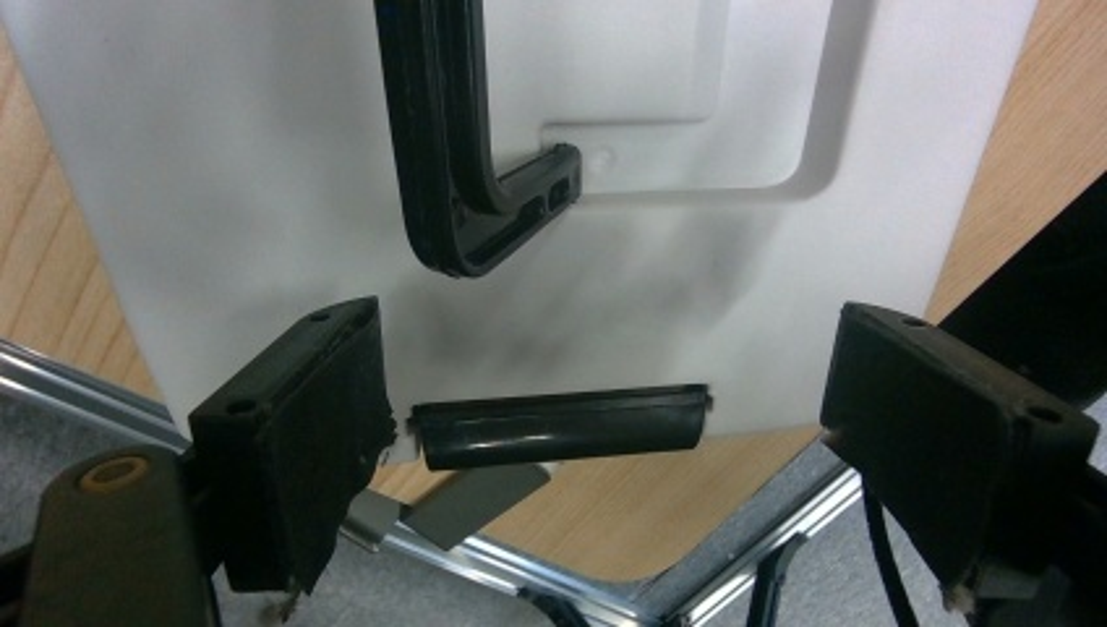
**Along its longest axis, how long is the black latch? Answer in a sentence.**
Measured along its longest side, the black latch is about 2.6 inches.

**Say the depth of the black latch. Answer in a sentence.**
The estimated depth of the black latch from the camera is 5.1 inches.

